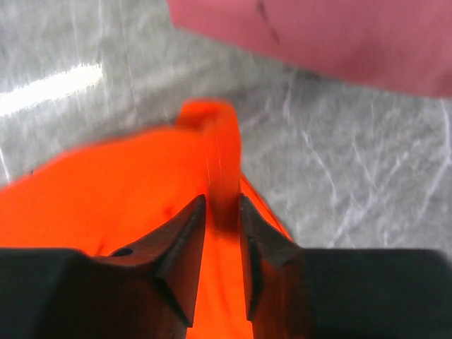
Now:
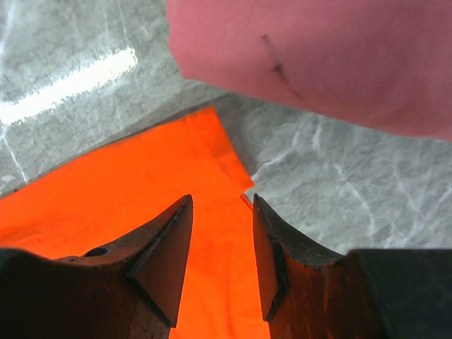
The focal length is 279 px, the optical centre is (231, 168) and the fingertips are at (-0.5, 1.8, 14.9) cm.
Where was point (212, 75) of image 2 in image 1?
[201, 21]
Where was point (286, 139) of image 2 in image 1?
[259, 102]
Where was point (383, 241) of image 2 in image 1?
[344, 213]
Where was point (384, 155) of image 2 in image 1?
[344, 126]
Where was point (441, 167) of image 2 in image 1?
[390, 141]
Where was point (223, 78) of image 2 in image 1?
[211, 22]
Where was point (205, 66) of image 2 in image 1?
[196, 8]
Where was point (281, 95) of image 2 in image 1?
[261, 41]
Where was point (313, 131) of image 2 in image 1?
[284, 98]
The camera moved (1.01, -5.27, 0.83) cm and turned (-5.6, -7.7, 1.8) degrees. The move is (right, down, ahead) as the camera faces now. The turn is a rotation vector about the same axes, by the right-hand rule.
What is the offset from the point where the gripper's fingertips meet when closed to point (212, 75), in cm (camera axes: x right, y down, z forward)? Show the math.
Same point in image 1: (201, 21)
Lens distortion: small
Without the rotation = (201, 21) rotated by (5.6, 7.7, -1.8) degrees = (233, -14)
Shift in y = -14 - 75 = -89 px
Pixels from centre = -14 - 168 = -182 px
Depth = (focal length * move down - pixels from centre * move ahead) / shift = (279 * (-5.27) - (-182) * 0.83) / (-89) = (-1470.33 - (-151.06)) / (-89) = -1319.27 / (-89) = 14.8 cm
Right of the camera = (x - centre x) * depth / focal length = (212 - 231) * 14.8 / 279 = -1.0 cm
Down from the camera = (y - centre y) * depth / focal length = (75 - 168) * 14.8 / 279 = -4.9 cm
From the fingertips = (right, down, depth) - fingertips = (-1.0, -4.9, 14.8) - (-0.5, 1.8, 14.9) = (-0.5, -6.7, -0.1) cm
Between the fingers? no
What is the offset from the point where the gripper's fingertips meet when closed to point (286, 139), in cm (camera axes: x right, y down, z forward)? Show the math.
Same point in image 1: (259, 102)
Lens distortion: small
Without the rotation = (259, 102) rotated by (5.6, 7.7, -1.8) degrees = (296, 69)
Shift in y = 69 - 139 = -70 px
Pixels from centre = 69 - 168 = -99 px
Depth = (focal length * move down - pixels from centre * move ahead) / shift = (279 * (-5.27) - (-99) * 0.83) / (-70) = (-1470.33 - (-82.17)) / (-70) = -1388.16 / (-70) = 19.8 cm
Right of the camera = (x - centre x) * depth / focal length = (286 - 231) * 19.8 / 279 = 3.9 cm
Down from the camera = (y - centre y) * depth / focal length = (139 - 168) * 19.8 / 279 = -2.1 cm
From the fingertips = (right, down, depth) - fingertips = (3.9, -2.1, 19.8) - (-0.5, 1.8, 14.9) = (4.4, -3.9, 4.9) cm
Between the fingers? no
